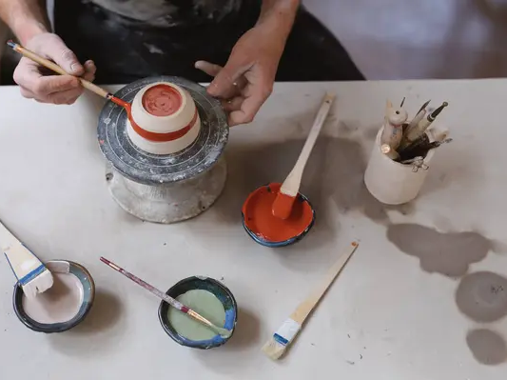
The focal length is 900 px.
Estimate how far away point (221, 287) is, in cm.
119.6
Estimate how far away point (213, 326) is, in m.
1.17
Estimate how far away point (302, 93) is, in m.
1.41
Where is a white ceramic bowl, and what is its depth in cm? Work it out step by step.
Pixel: (163, 119)
Endpoints: (149, 152), (176, 86)
Size in the image = √((176 − 149)² + (152 − 86)²) = 71 px
Actual size ≈ 9.5 cm
Depth = focal length × actual size ÷ size in the image = 900 × 9.5 ÷ 71 = 120.4 cm
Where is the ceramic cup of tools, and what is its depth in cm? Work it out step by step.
Pixel: (395, 175)
Endpoints: (364, 176), (427, 174)
Size in the image = √((427 − 364)² + (176 − 174)²) = 63 px
Actual size ≈ 8.8 cm
Depth = focal length × actual size ÷ size in the image = 900 × 8.8 ÷ 63 = 125.7 cm
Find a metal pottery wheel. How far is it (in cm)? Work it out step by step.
Pixel: (167, 171)
Endpoints: (99, 141), (224, 177)
Size in the image = √((224 − 99)² + (177 − 141)²) = 130 px
Actual size ≈ 18.1 cm
Depth = focal length × actual size ÷ size in the image = 900 × 18.1 ÷ 130 = 125.3 cm
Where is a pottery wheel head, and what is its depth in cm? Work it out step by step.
Pixel: (168, 162)
Endpoints: (99, 142), (227, 132)
Size in the image = √((227 − 99)² + (142 − 132)²) = 128 px
Actual size ≈ 17.4 cm
Depth = focal length × actual size ÷ size in the image = 900 × 17.4 ÷ 128 = 122.3 cm
